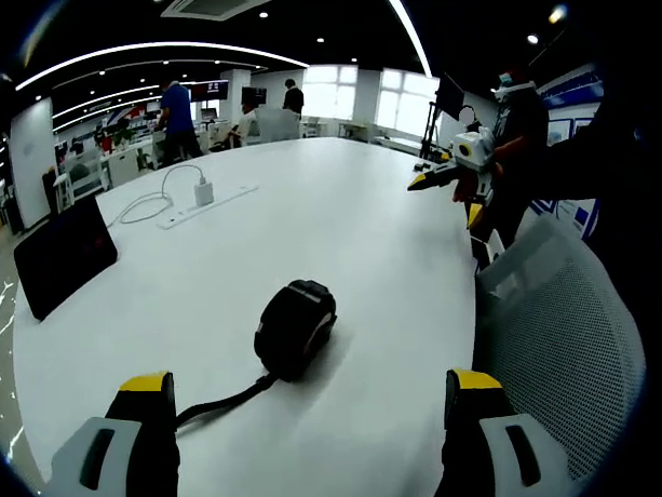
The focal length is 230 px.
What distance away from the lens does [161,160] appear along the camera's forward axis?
219.6 centimetres

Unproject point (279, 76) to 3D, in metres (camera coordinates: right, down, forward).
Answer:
(-1.400, -4.973, 5.091)

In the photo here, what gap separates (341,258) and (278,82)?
6978mm

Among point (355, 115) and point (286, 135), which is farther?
point (355, 115)

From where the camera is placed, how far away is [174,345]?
197 mm

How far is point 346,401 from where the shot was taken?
0.606 ft

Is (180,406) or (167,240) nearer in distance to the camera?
(180,406)

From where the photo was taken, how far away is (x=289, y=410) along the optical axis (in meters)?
0.170

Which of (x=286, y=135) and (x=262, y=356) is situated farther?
(x=286, y=135)

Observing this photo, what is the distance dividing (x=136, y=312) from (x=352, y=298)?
0.987 ft

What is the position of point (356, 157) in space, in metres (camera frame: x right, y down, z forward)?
(0.139, -0.482, 1.140)

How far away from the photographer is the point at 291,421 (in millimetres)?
160

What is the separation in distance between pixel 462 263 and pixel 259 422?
44.8 centimetres

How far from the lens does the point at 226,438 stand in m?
0.133

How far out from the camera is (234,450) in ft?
0.412

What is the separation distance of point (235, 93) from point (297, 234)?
635.5cm

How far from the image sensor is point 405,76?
13.048ft
